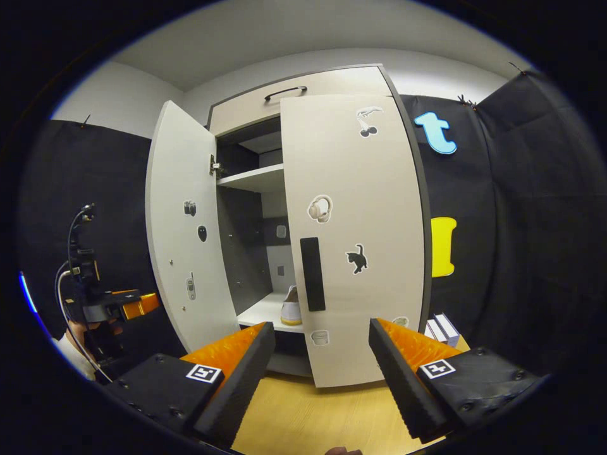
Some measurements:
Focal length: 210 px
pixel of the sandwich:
No sandwich in view
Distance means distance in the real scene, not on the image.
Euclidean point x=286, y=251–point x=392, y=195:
50 cm
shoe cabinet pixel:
x=352, y=208
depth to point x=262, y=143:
66 cm
